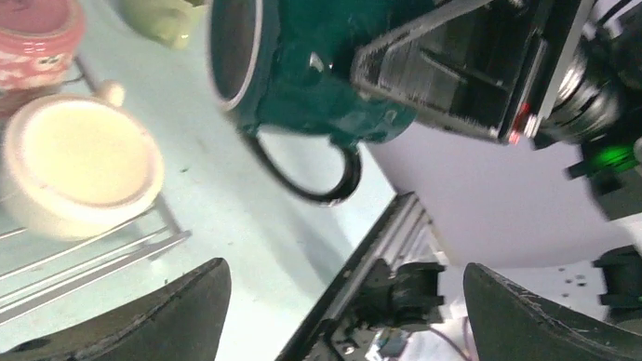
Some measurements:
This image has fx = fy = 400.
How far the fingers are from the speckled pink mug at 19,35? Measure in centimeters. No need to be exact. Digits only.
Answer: 27
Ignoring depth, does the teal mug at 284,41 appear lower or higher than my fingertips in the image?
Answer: higher
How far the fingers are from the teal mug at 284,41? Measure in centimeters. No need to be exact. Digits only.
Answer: 9
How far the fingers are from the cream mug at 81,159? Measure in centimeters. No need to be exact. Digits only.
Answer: 25
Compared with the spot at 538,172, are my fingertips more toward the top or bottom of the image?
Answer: bottom
